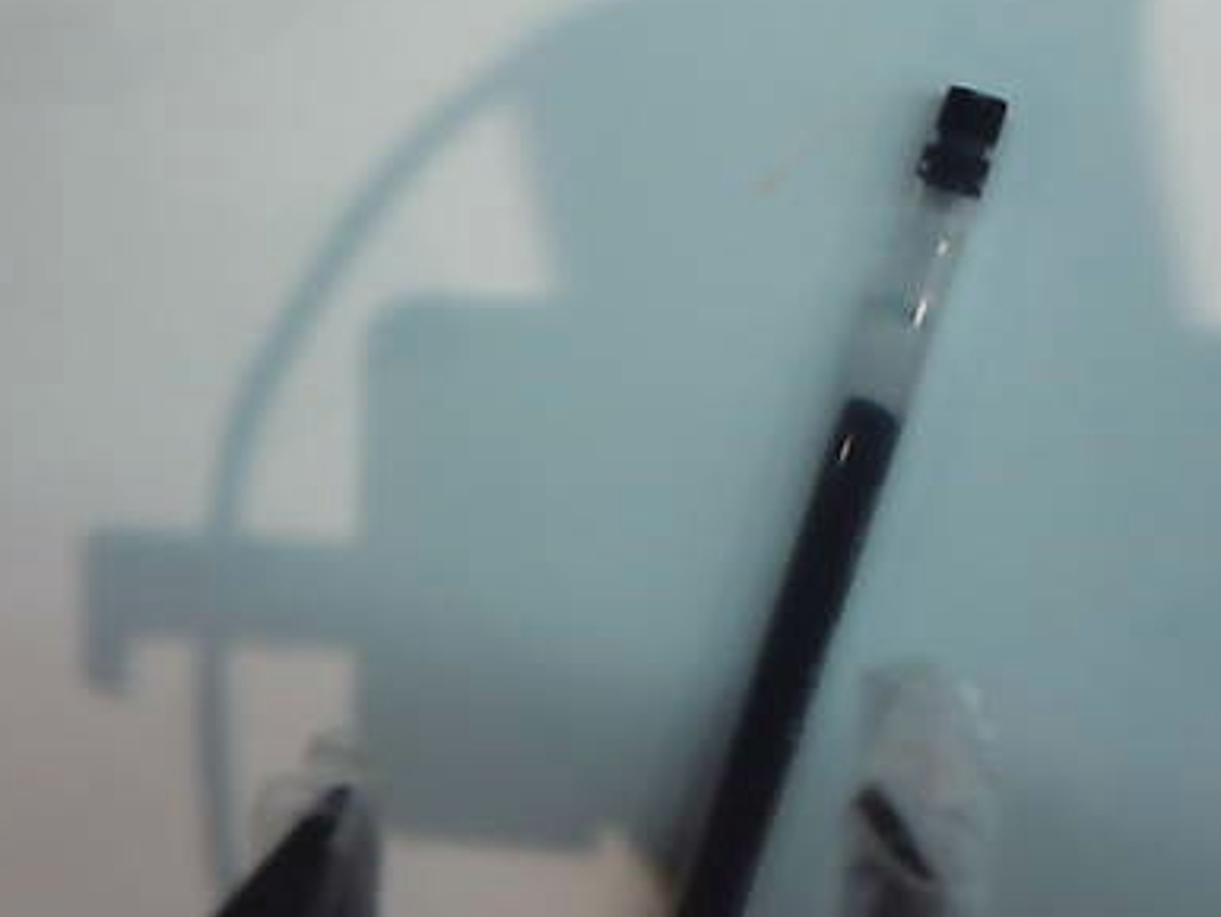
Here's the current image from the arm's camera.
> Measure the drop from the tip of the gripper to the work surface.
About 0.077m.
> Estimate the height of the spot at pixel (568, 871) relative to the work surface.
About 0.000m.
